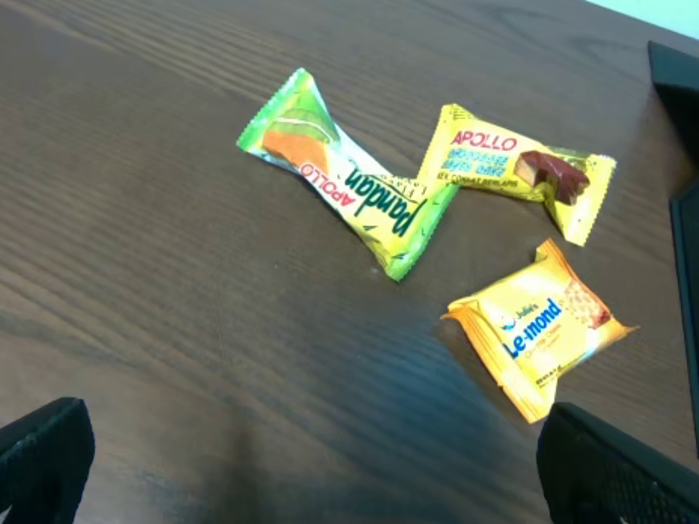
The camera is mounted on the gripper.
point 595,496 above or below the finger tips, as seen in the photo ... below
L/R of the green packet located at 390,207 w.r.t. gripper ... right
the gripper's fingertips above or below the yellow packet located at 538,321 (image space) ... below
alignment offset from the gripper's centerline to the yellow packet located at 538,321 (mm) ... 102 to the right, then 51 down
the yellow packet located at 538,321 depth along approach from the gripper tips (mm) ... 113
